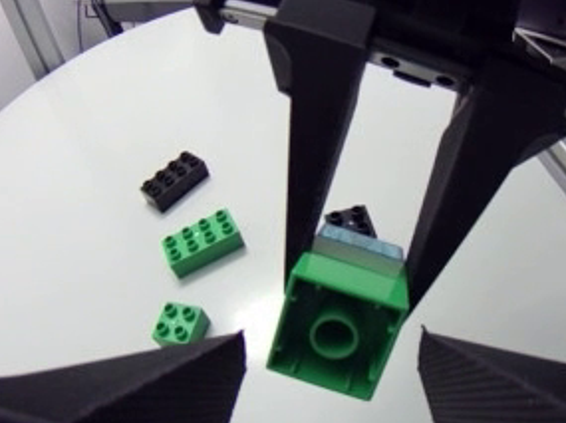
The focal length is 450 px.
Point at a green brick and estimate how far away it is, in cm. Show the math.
Position in the image: (346, 306)
Endpoints: (282, 311), (394, 339)
Size in the image = √((394 − 282)² + (339 − 311)²) = 115 px
Physical size ≈ 3.1 cm
Depth = focal length × physical size / size in the image = 450 × 3.1 / 115 = 12.1 cm
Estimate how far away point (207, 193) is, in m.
0.421
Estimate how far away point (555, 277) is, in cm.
30.7
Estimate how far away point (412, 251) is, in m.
0.141
